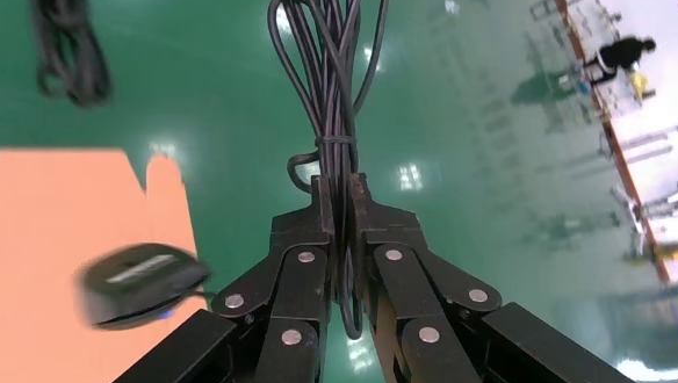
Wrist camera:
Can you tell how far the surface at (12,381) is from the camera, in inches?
16.2in from the camera.
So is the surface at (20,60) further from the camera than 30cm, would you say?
yes
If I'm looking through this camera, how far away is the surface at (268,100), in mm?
Looks like 912mm.
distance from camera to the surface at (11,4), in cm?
Estimated at 57.4cm.
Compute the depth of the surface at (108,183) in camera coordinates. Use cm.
Maybe 51.3cm.
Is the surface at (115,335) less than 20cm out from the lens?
no
